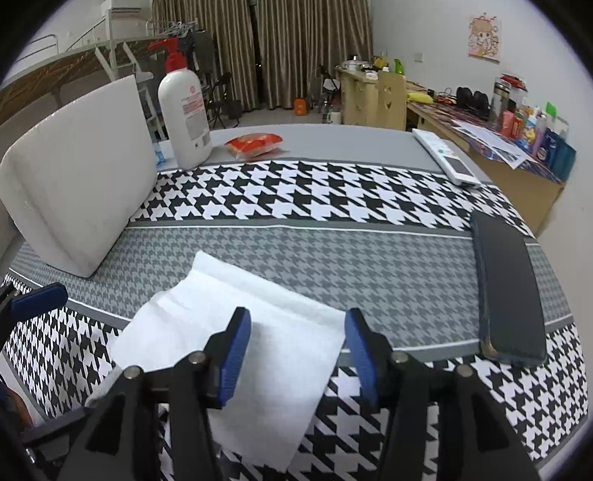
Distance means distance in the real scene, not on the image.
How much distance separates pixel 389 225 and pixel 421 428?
0.584 ft

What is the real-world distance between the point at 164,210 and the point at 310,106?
3.449 meters

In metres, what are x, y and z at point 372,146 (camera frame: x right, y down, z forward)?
(0.116, -0.147, 0.325)

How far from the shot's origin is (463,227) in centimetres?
19.5

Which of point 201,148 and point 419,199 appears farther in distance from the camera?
point 201,148

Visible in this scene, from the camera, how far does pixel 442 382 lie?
0.060 metres

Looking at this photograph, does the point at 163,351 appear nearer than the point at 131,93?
Yes

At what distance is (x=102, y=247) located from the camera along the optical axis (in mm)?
179

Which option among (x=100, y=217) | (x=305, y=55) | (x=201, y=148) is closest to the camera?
(x=100, y=217)

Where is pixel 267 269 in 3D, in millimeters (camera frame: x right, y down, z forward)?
(-21, 21, 168)

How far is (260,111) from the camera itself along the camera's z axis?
326.9 centimetres

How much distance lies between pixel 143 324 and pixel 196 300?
0.042 metres

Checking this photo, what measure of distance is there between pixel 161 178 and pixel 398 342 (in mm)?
347

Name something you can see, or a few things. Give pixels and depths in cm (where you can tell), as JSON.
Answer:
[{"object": "white foam block", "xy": [77, 177]}, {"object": "dark phone", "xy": [511, 290]}, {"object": "red snack packet", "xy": [255, 145], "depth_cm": 28.3}, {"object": "cloth", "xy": [278, 361], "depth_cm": 11.8}, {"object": "white remote control", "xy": [447, 158], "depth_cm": 27.0}]

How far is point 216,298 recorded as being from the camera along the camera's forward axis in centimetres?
14.6

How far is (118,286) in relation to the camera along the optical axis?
160 mm

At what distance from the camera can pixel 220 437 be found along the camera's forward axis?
83 millimetres

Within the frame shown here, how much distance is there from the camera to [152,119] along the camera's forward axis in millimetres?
1585
